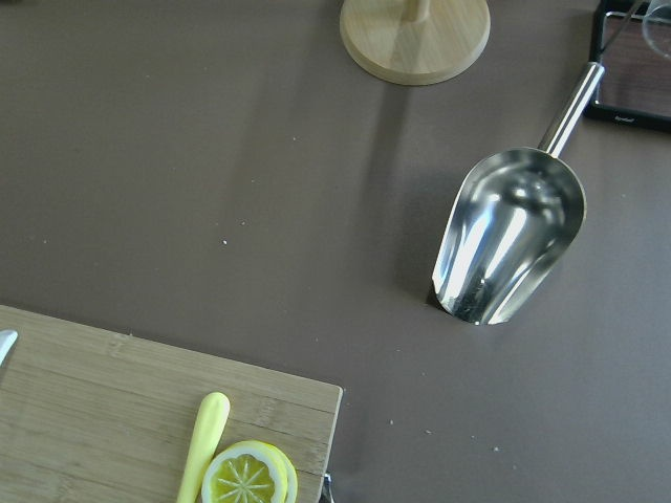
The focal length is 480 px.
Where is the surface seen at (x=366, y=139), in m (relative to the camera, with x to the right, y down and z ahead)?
(0.028, -0.104, 0.459)

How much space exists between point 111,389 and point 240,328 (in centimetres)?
10.9

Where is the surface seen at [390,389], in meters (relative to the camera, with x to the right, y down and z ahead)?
(0.043, 0.112, 0.388)

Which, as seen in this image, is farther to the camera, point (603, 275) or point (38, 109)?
point (38, 109)

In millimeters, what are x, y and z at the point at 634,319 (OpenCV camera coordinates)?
(244, 57, 396)

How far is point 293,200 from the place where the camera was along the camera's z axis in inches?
17.44

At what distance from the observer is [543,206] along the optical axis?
0.40 m

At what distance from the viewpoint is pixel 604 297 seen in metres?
0.40

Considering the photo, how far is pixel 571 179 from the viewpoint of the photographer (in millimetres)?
387

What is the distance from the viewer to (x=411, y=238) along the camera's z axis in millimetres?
427

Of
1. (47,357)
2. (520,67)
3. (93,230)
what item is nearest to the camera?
(47,357)

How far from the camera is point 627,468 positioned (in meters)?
0.36

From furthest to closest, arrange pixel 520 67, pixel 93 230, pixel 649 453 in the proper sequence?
pixel 520 67
pixel 93 230
pixel 649 453

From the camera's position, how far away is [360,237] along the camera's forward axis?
0.43 metres

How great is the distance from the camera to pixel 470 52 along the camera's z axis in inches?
18.59

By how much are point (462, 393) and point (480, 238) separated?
0.12 meters

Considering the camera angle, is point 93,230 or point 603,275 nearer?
point 603,275

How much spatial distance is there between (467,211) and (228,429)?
0.834 ft

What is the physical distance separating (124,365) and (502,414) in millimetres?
301

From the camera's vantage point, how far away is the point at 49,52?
509 mm

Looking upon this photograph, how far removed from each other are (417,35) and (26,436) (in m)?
0.49

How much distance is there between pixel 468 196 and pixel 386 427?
196 mm

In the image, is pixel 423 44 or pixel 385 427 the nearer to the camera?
pixel 385 427
